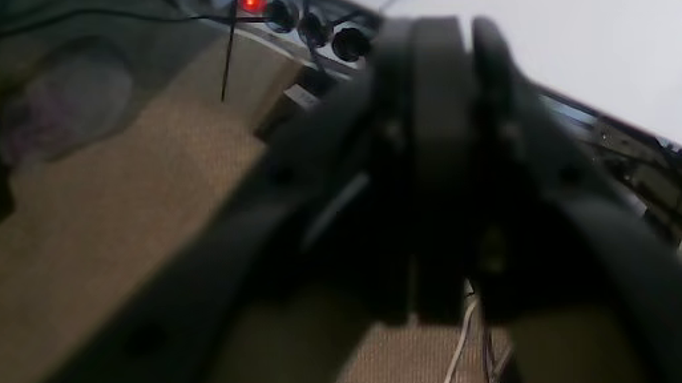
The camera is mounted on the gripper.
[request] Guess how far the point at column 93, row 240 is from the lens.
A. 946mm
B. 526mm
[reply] A
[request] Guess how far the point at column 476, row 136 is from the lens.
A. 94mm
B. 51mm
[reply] A
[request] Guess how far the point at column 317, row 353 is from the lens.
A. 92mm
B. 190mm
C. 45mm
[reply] A
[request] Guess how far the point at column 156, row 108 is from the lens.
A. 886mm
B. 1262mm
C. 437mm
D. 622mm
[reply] A
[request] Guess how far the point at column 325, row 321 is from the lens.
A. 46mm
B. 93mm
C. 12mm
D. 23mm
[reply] B
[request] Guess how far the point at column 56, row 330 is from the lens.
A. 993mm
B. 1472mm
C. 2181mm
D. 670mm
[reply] A
